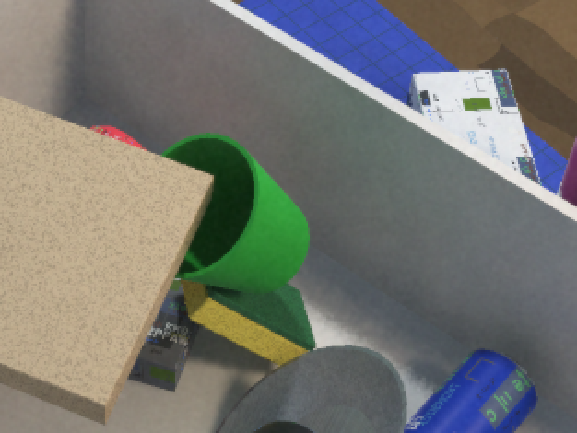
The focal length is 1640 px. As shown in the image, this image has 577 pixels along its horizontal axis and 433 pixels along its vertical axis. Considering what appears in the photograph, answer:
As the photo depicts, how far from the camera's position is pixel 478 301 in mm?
1062

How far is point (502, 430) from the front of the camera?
1015 mm

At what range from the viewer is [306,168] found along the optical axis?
1.093 meters

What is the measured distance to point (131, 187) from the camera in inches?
37.31

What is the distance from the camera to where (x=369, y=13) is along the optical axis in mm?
1300

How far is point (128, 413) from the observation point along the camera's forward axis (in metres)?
1.043

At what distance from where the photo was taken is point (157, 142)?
1190mm

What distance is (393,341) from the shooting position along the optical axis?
109.8 centimetres
